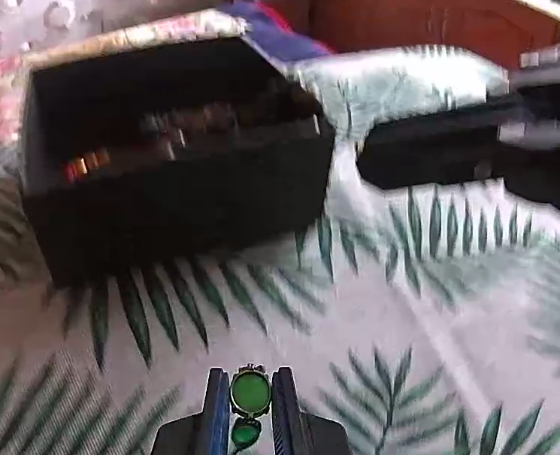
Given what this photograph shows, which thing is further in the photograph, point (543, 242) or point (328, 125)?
point (543, 242)

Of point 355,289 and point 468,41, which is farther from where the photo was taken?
point 468,41

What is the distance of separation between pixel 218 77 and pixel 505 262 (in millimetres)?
197

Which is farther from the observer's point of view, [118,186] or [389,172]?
[118,186]

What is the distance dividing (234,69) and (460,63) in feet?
0.876

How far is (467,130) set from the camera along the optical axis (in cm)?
12.1

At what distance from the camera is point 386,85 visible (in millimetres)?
358

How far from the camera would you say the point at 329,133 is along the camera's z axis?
0.188m

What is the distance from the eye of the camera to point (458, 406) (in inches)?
6.21

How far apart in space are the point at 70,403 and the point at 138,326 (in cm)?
4.2

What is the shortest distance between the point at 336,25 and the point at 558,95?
1.800 metres

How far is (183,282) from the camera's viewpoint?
19.4 centimetres

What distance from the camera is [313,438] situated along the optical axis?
3.49 inches

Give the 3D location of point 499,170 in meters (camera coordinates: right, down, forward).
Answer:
(0.057, -0.016, 0.111)

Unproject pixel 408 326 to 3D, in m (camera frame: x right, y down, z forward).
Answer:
(0.054, 0.040, 0.184)

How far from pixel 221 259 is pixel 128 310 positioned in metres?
0.048

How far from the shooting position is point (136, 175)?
0.162 m

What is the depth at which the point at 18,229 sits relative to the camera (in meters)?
0.212

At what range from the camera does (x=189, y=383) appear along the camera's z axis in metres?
0.159

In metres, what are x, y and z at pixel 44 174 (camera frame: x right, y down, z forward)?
(-0.111, -0.027, 0.199)

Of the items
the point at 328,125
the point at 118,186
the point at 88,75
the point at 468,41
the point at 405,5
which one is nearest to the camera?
the point at 118,186

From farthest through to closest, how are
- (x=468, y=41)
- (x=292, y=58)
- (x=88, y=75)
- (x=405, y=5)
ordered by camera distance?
(x=405, y=5) → (x=468, y=41) → (x=292, y=58) → (x=88, y=75)

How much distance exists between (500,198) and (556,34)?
1.141 metres
